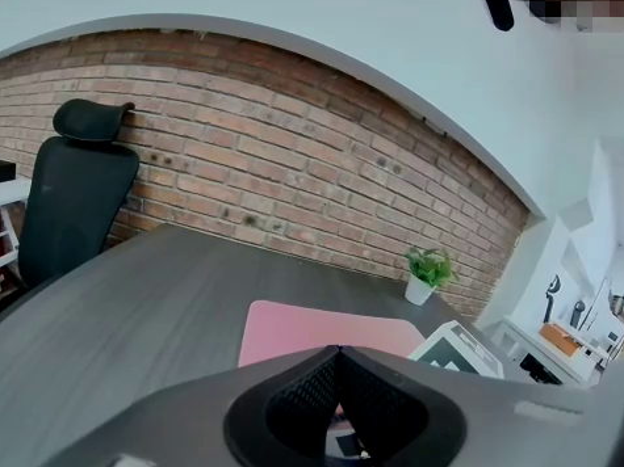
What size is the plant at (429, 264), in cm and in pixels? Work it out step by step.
Physical size ≈ 13.8 cm
Opposite edges: (425, 251), (437, 286)
Size in the image = sqrt((437 - 425)^2 + (286 - 251)^2) = 37 px
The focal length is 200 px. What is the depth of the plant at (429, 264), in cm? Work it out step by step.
Depth = focal length * physical size / size in the image = 200 * 13.8 / 37 = 74.6 cm
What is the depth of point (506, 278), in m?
1.095
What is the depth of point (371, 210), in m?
0.757
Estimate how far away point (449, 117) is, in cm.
55.5
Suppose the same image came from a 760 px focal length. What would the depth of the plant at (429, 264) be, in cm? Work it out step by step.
Depth = focal length * physical size / size in the image = 760 * 13.8 / 37 = 283.5 cm
